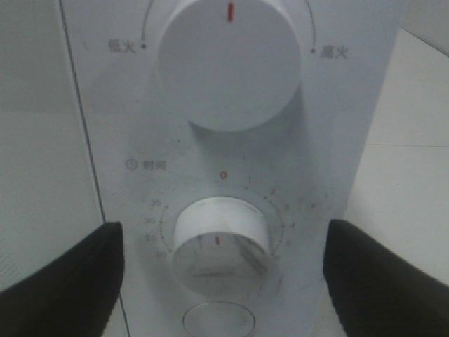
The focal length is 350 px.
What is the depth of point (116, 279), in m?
0.11
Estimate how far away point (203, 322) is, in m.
0.17
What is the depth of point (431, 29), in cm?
76.7
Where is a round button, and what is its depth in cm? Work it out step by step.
Pixel: (211, 319)
Edge pixels: (183, 319), (255, 319)
Size in pixels = 255 − 183 = 72 px
True size ≈ 3.5 cm
Depth = focal length × true size / size in pixels = 350 × 3.5 / 72 = 17.0 cm
